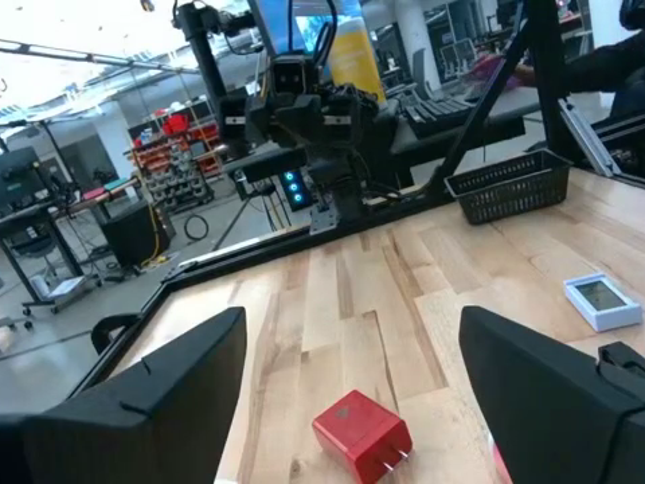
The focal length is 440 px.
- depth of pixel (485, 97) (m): 0.70
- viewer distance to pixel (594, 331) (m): 0.34
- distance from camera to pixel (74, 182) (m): 4.66
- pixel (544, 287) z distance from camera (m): 0.42
